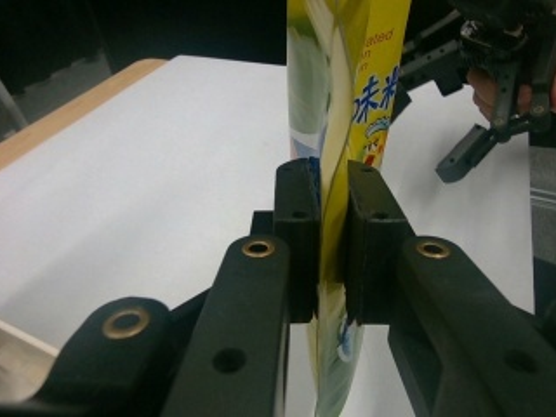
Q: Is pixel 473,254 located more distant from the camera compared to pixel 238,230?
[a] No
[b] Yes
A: [a]
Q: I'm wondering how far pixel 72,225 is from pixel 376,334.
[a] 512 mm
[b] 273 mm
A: [b]
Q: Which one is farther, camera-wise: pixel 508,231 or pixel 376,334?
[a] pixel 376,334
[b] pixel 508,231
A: [b]
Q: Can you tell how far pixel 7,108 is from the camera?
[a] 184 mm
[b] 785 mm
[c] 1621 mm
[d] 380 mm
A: [c]
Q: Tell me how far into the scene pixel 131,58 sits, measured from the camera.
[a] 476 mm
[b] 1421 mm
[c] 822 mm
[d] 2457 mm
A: [b]
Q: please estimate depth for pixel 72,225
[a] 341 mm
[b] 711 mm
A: [a]
